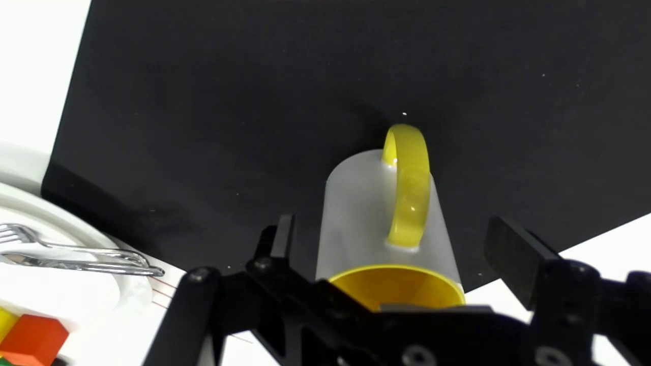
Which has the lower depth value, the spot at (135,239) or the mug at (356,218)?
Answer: the mug at (356,218)
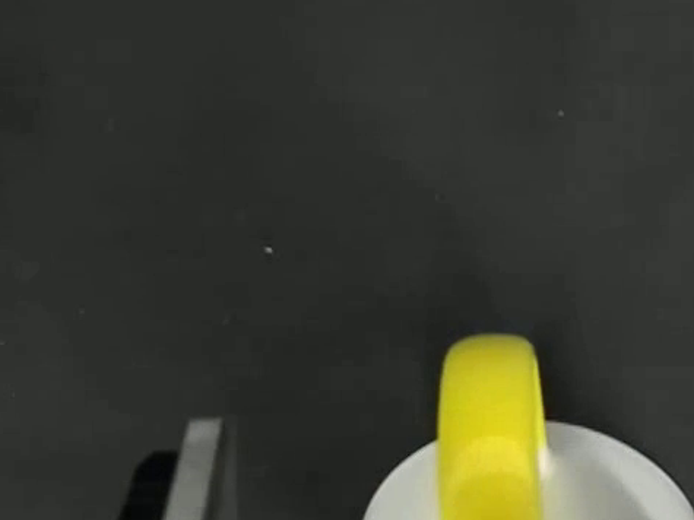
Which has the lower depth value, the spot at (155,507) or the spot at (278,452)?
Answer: the spot at (155,507)
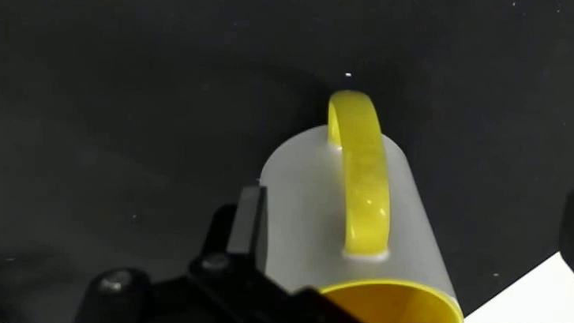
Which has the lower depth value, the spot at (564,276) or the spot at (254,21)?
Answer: the spot at (254,21)
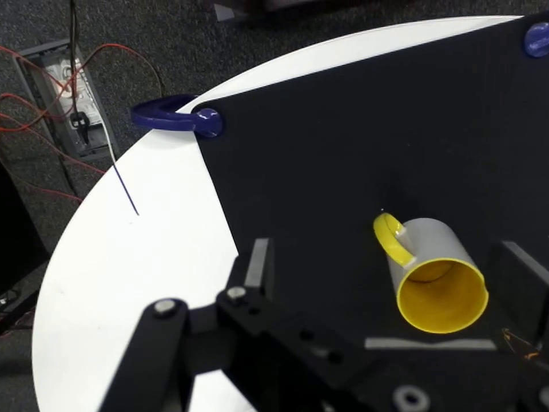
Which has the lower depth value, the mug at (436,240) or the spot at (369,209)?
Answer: the mug at (436,240)
